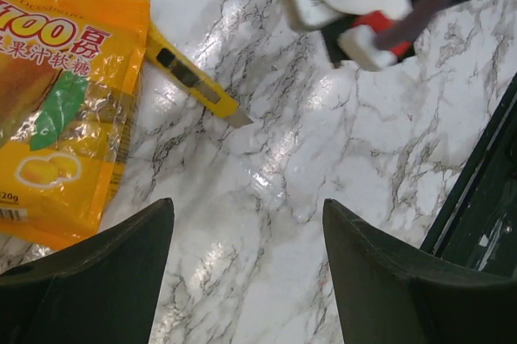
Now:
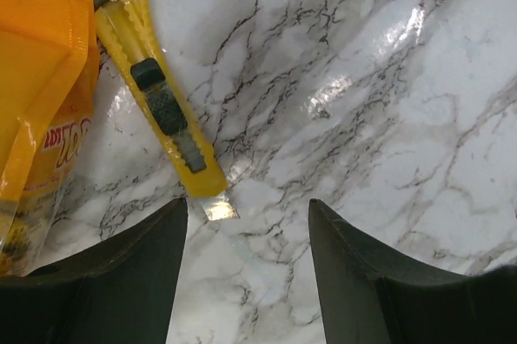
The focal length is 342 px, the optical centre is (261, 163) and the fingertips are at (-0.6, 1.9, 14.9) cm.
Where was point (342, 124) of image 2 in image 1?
[285, 73]
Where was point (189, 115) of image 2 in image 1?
[198, 72]
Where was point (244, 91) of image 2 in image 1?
[225, 60]
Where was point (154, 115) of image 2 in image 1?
[177, 77]
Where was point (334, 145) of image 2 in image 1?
[285, 86]
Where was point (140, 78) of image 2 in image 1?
[164, 62]
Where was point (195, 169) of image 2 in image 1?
[214, 101]
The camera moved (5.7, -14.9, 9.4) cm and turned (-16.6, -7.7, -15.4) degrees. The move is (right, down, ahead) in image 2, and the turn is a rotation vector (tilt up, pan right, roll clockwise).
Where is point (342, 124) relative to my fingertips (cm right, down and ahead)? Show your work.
In image 1: (285, 73)
Lens distortion: small
Without the rotation = (285, 73) rotated by (16.6, 7.7, 15.4) degrees = (380, -30)
Shift in y = -30 - 124 = -154 px
Pixels from centre = -30 - 163 = -193 px
Depth = (focal length · move down - pixels from centre · move ahead) / shift = (342 · (-14.9) - (-193) · 9.4) / (-154) = (-5095.8 - (-1814.2)) / (-154) = -3281.6 / (-154) = 21.3 cm
Right of the camera = (x - centre x) · depth / focal length = (342 - 261) · 21.3 / 342 = 5.0 cm
Down from the camera = (y - centre y) · depth / focal length = (124 - 163) · 21.3 / 342 = -2.4 cm
Offset = (right, down, depth) - fingertips = (5.0, -2.4, 21.3) - (-0.6, 1.9, 14.9) = (5.6, -4.3, 6.4) cm
Between the fingers? no
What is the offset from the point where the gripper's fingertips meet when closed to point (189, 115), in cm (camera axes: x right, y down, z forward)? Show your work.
In image 1: (198, 72)
Lens distortion: small
Without the rotation = (198, 72) rotated by (16.6, 7.7, 15.4) degrees = (283, -53)
Shift in y = -53 - 115 = -168 px
Pixels from centre = -53 - 163 = -216 px
Depth = (focal length · move down - pixels from centre · move ahead) / shift = (342 · (-14.9) - (-216) · 9.4) / (-168) = (-5095.8 - (-2030.4)) / (-168) = -3065.4 / (-168) = 18.2 cm
Right of the camera = (x - centre x) · depth / focal length = (189 - 261) · 18.2 / 342 = -3.8 cm
Down from the camera = (y - centre y) · depth / focal length = (115 - 163) · 18.2 / 342 = -2.6 cm
Offset = (right, down, depth) - fingertips = (-3.8, -2.6, 18.2) - (-0.6, 1.9, 14.9) = (-3.2, -4.5, 3.3) cm
Between the fingers? no
